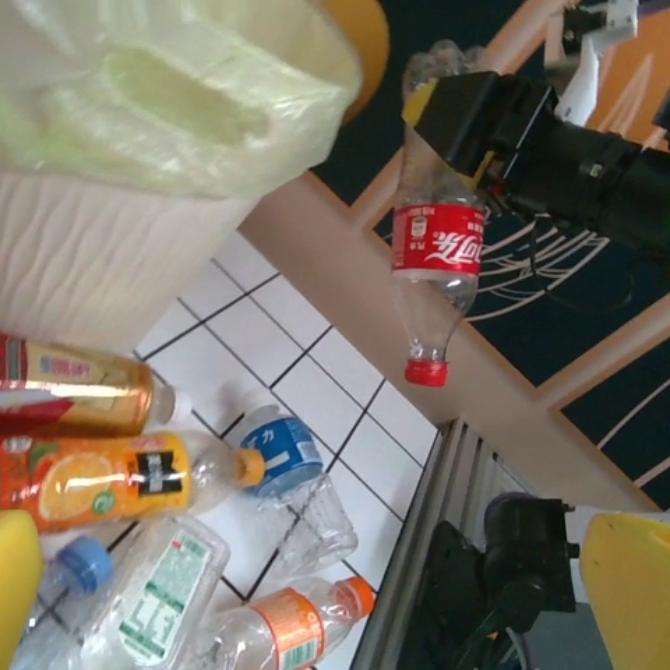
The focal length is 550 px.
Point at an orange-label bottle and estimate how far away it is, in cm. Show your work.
Location: (71, 482)
Endpoints: (78, 439), (81, 523)
Span in pixels = sqrt((81 - 78)^2 + (523 - 439)^2) = 84 px
True span: about 5.0 cm
Distance from the camera = focal length * true span / span in pixels = 550 * 5.0 / 84 = 32.7 cm
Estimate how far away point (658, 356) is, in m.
0.670
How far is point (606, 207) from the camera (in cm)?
32.5
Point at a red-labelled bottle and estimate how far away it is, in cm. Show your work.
Location: (440, 215)
Endpoints: (421, 384), (445, 161)
Span in pixels = sqrt((445 - 421)^2 + (384 - 161)^2) = 224 px
True span: about 15.2 cm
Distance from the camera = focal length * true span / span in pixels = 550 * 15.2 / 224 = 37.3 cm
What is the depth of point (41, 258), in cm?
33.1
